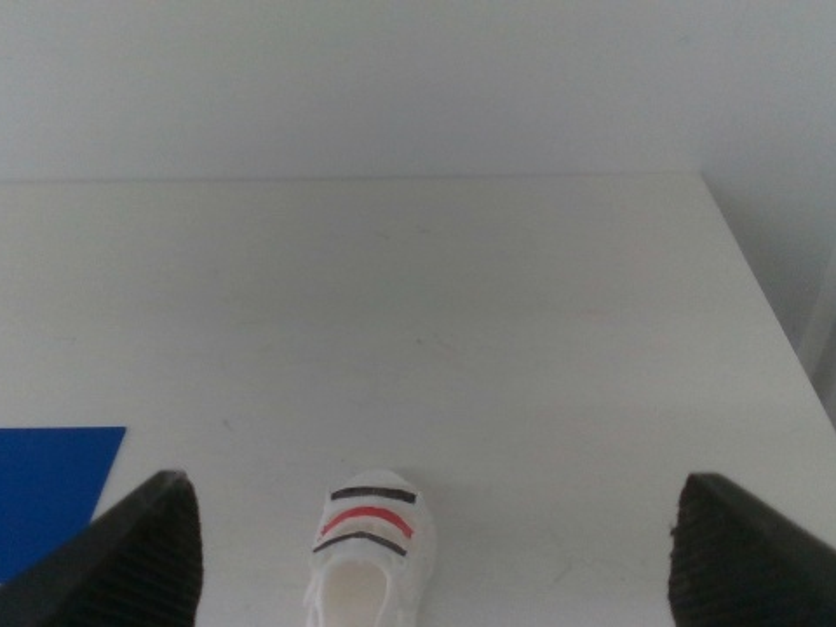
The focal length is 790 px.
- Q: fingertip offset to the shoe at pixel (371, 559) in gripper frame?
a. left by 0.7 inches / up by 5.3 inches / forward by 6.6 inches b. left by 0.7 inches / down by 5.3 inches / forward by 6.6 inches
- b
